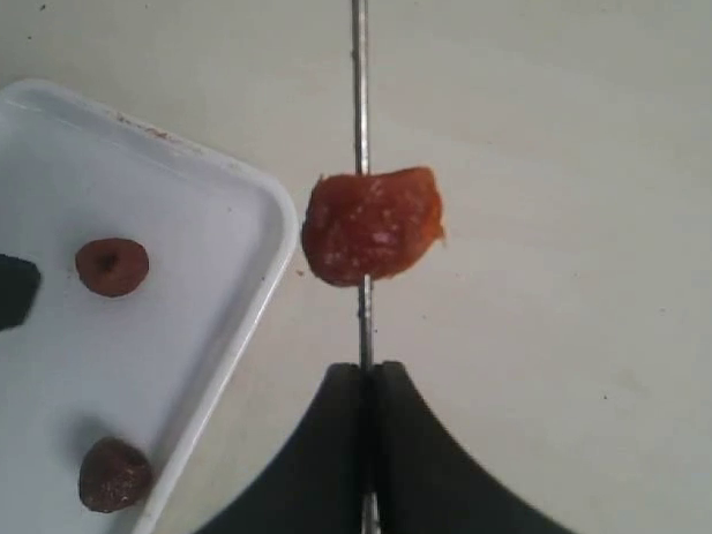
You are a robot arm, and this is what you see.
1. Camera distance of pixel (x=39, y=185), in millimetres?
The camera is 288 mm from pixel (x=39, y=185).
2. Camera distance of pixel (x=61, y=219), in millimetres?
The camera is 280 mm from pixel (x=61, y=219).
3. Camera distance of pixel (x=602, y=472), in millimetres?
The camera is 208 mm from pixel (x=602, y=472).
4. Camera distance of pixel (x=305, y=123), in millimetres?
The camera is 266 mm from pixel (x=305, y=123).
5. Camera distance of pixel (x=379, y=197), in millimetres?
The camera is 103 mm from pixel (x=379, y=197).
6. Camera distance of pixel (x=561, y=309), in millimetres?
The camera is 224 mm from pixel (x=561, y=309).
